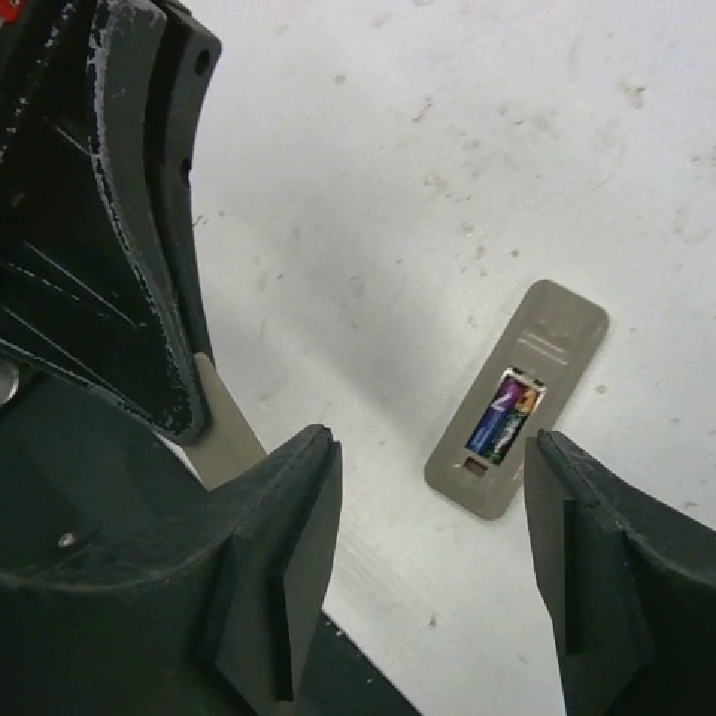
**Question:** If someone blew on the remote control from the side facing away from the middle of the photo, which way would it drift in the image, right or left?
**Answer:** Left

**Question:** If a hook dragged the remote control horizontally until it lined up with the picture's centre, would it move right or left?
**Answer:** Left

